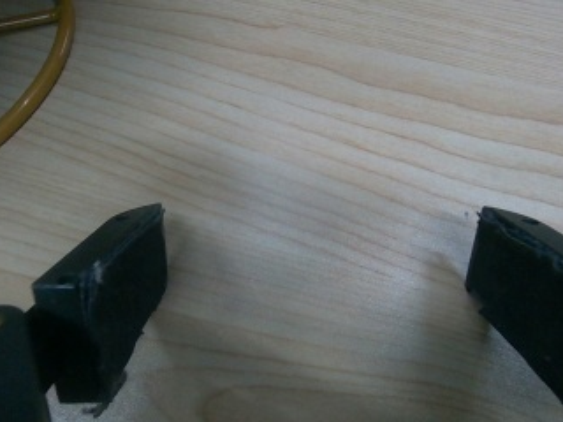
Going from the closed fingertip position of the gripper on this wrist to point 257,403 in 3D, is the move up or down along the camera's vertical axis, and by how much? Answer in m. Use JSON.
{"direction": "down", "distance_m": 0.047}

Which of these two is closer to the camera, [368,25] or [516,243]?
[516,243]

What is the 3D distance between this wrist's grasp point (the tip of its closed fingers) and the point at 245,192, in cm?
3.3

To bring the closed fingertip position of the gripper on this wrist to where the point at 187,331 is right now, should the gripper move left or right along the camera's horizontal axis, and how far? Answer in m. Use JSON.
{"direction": "left", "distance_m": 0.036}

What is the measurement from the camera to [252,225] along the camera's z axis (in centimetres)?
12.9

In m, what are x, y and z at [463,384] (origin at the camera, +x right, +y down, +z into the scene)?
(0.051, 0.049, 0.107)

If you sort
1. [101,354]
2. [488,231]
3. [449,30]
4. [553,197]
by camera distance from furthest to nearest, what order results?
[449,30] > [553,197] > [488,231] > [101,354]

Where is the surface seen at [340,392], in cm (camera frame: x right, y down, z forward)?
(1.6, 5.1, 10.6)

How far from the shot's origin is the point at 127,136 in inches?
5.74

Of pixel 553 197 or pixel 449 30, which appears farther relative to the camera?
pixel 449 30

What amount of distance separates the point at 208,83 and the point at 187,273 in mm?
81

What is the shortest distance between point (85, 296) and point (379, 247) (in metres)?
0.091

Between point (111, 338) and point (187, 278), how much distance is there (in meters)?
0.053

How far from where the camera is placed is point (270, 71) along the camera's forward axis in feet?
0.529

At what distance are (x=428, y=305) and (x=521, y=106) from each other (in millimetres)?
94

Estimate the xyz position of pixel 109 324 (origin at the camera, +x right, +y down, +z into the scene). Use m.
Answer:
(-0.030, 0.020, 0.067)

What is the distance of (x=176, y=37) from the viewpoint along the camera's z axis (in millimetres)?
170

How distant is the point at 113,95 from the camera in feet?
0.509

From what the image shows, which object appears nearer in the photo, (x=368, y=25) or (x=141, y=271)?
(x=141, y=271)

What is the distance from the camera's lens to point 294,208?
132 millimetres

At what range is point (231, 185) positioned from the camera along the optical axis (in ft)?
0.447

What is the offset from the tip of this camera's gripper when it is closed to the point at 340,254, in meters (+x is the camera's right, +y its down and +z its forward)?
(0.011, 0.008, 0.012)

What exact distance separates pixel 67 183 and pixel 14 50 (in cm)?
8.1

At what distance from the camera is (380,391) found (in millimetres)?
106

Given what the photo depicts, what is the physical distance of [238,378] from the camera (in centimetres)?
10.8

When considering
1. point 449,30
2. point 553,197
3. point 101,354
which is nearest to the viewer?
point 101,354

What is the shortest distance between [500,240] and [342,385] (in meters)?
0.057
